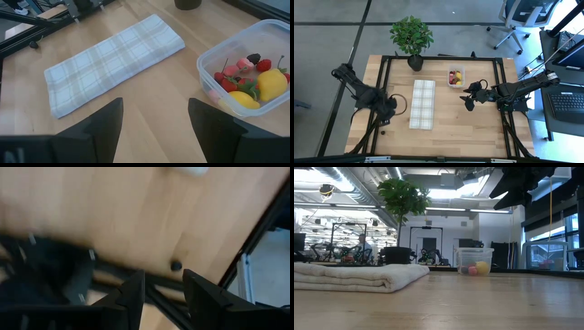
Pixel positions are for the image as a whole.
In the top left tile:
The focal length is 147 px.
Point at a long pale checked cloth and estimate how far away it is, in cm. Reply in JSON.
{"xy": [113, 61], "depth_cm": 37.9}
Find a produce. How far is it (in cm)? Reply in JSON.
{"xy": [247, 84], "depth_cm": 25.8}
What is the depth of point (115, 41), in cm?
42.4
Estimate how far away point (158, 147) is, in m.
0.267
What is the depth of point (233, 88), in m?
0.263
